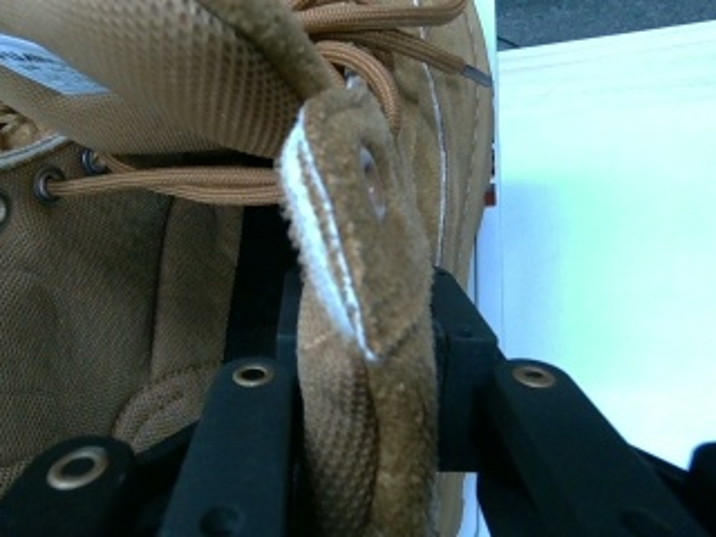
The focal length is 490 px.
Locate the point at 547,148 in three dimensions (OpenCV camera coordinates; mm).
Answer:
(136, -87, 364)

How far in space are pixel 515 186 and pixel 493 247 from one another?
0.049 m

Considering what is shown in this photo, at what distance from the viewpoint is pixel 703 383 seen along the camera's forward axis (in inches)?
12.42

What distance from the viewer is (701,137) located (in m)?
0.341

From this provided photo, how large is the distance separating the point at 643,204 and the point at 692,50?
0.117m

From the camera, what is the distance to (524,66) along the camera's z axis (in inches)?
14.97

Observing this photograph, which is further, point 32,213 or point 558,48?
point 558,48

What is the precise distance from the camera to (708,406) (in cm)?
31.3

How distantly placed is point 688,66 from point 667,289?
0.159 m

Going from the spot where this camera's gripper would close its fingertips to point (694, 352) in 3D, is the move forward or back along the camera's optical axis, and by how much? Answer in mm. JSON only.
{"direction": "forward", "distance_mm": 207}

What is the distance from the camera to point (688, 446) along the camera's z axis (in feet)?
1.022

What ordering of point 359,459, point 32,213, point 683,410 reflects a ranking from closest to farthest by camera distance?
point 359,459, point 32,213, point 683,410

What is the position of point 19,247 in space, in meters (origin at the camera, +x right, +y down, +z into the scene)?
(-0.064, -0.004, 0.086)

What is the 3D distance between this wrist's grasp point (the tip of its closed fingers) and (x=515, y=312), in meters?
0.262

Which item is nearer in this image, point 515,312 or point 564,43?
point 515,312

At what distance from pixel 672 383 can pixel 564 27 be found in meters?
0.944

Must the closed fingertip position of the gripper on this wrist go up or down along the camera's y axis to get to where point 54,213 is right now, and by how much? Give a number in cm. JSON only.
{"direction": "up", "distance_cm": 1.8}

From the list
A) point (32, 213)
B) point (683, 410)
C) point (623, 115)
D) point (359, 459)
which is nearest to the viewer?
point (359, 459)

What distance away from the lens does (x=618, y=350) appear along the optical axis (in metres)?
0.330

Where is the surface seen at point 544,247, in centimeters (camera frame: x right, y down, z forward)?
(13.0, -1.5, 35.2)

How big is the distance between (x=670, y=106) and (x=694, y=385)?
0.188 metres

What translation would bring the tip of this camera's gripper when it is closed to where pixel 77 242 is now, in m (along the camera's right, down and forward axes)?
(-0.061, -0.012, -0.013)

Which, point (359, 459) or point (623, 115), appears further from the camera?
point (623, 115)

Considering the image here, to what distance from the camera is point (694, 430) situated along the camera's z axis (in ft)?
1.024

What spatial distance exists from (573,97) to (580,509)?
375 millimetres

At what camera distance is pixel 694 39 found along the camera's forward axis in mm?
356

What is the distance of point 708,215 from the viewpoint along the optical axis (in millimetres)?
332
